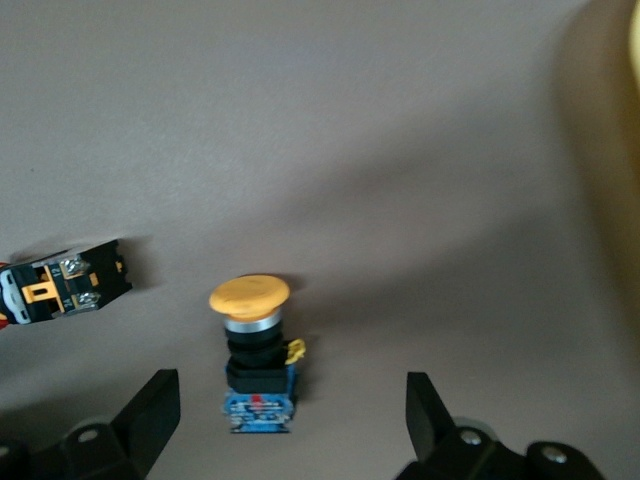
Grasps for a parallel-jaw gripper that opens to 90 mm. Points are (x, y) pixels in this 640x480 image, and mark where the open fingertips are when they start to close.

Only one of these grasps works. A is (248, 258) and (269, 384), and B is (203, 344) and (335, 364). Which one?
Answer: B

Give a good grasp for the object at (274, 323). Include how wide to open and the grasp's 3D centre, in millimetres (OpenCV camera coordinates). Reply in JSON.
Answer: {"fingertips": [[213, 387], [309, 314]], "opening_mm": 72, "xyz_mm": [-34, 61, 213]}

